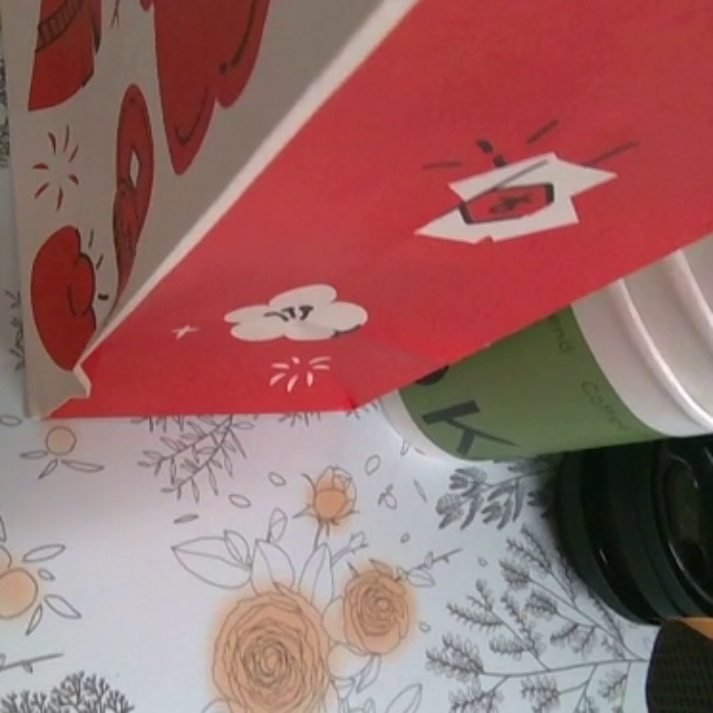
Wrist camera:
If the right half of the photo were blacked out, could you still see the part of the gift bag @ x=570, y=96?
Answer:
no
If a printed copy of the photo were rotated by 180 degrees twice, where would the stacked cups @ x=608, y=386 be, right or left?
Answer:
right
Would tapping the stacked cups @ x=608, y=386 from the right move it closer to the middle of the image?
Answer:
yes
